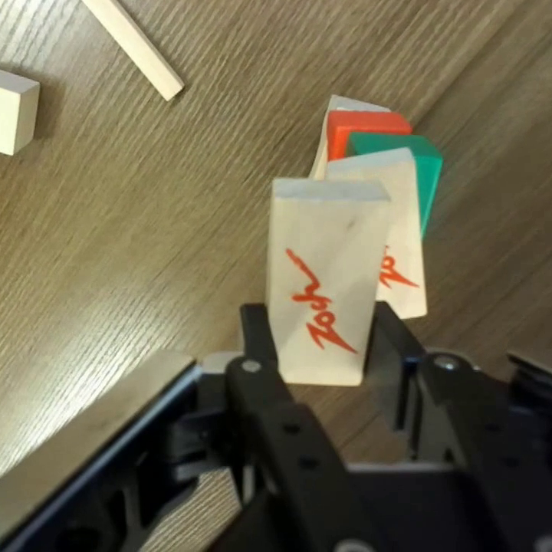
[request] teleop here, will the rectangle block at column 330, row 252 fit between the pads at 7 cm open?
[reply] yes
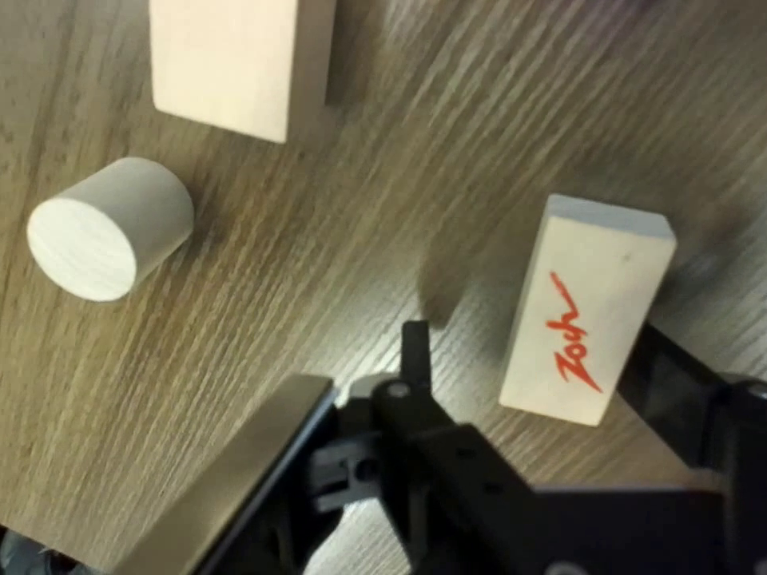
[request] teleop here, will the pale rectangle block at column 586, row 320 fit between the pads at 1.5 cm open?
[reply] no
